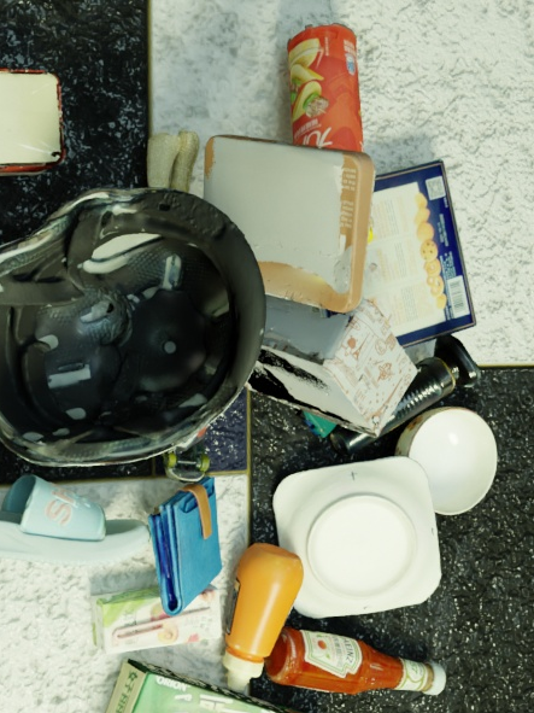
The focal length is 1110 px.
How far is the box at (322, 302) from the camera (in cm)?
99.2
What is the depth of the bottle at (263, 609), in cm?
111.1
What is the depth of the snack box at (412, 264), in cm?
114.2
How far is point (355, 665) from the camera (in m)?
1.131
